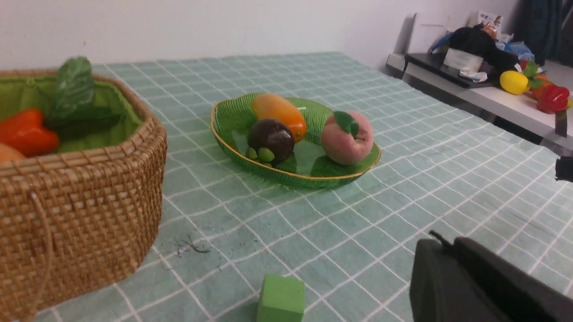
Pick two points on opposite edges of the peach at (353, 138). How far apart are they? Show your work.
Actual span ≈ 7.4 cm
Edge pixels: (321, 138), (373, 138)
Span in the image = 373 - 321 = 52 px
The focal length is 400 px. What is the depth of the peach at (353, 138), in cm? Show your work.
Depth = focal length × actual span / span in the image = 400 × 7.4 / 52 = 56.9 cm
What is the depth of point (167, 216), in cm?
44.4
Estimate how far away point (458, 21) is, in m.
1.726
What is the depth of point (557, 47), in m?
2.369
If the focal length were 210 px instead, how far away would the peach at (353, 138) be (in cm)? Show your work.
Depth = focal length × actual span / span in the image = 210 × 7.4 / 52 = 29.9 cm
